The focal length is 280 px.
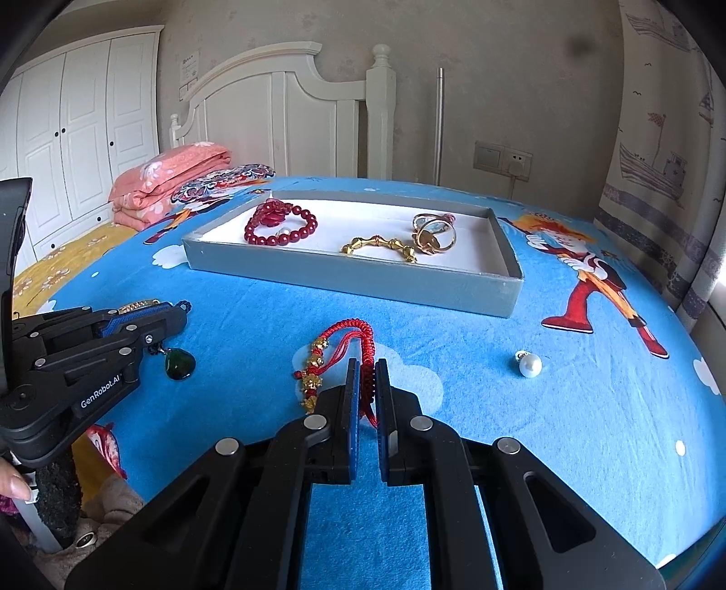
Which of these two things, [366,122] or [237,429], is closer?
[237,429]

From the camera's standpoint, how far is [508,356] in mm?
155

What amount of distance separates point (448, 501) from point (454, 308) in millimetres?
158

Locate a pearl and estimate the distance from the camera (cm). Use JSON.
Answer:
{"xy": [528, 363], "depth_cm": 13.8}

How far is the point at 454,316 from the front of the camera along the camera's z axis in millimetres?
188

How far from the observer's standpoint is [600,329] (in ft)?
0.56

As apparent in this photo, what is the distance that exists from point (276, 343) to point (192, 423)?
0.07 m

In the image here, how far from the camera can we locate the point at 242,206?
307 millimetres

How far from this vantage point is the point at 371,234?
11.57 inches

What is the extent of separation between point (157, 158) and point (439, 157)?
1.23m

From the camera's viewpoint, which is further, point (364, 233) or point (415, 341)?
point (364, 233)

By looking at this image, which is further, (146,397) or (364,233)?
(364,233)

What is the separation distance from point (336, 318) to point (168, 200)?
1151mm

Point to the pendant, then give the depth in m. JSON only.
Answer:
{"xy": [179, 363], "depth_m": 0.138}

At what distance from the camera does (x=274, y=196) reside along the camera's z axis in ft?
1.19

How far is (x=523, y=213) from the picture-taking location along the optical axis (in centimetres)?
41.6

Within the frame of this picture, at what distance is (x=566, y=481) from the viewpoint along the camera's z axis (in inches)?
3.32

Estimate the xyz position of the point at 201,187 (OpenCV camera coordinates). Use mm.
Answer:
(-506, -349, 707)

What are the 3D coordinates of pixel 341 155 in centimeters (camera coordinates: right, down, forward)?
(-8.1, -50.7, 89.1)
